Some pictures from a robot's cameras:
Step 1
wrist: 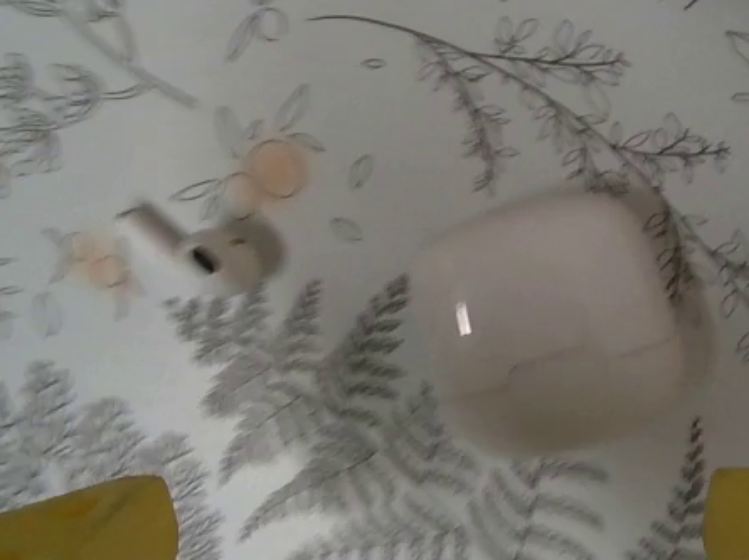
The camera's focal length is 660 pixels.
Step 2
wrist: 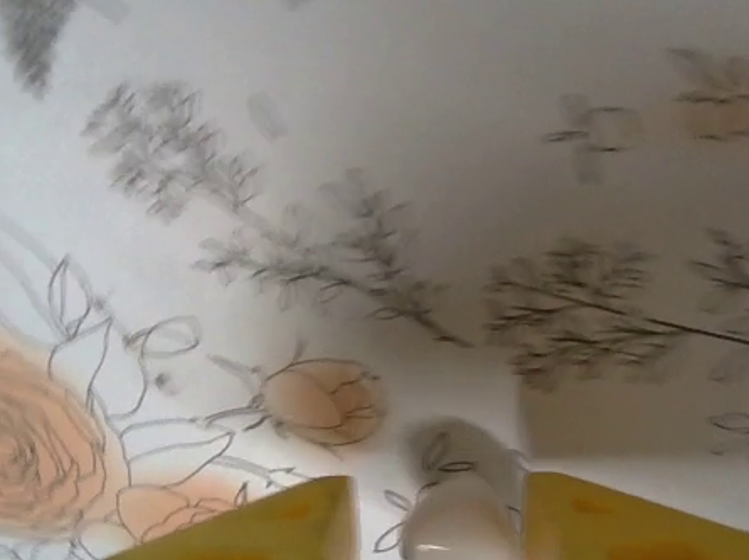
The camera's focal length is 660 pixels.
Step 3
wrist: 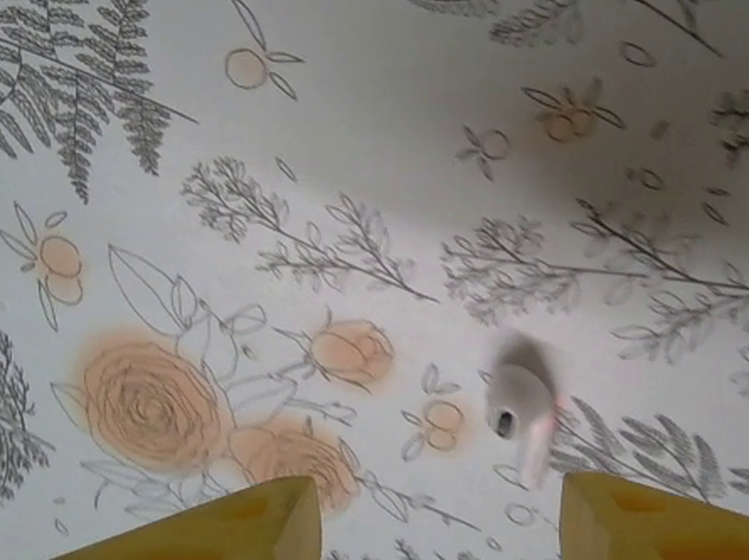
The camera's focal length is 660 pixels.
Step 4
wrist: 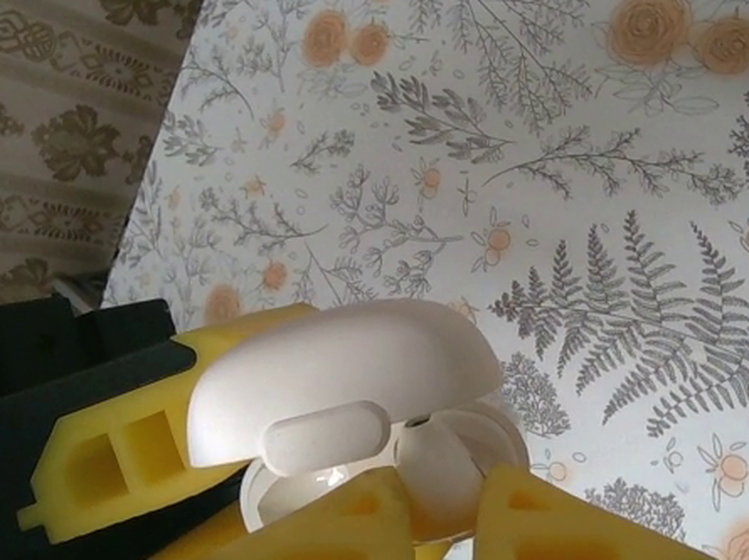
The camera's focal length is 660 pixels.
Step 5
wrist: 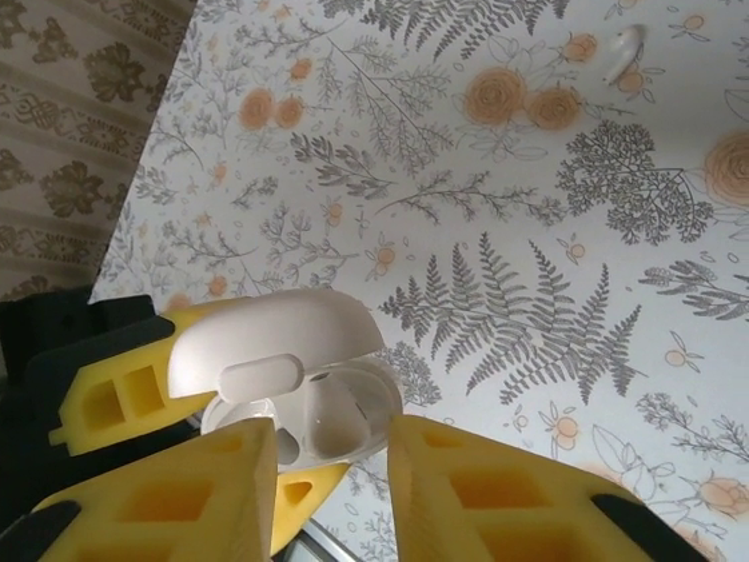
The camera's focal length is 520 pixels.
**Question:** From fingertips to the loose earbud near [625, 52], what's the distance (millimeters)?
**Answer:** ~311 millimetres

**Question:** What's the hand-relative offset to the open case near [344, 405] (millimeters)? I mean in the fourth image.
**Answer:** 12 millimetres left, then 20 millimetres up, then 4 millimetres back

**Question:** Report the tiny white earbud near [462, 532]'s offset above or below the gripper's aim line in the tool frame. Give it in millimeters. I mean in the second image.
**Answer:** 10 millimetres down

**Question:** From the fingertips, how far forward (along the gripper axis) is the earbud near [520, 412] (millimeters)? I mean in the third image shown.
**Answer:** ~45 millimetres

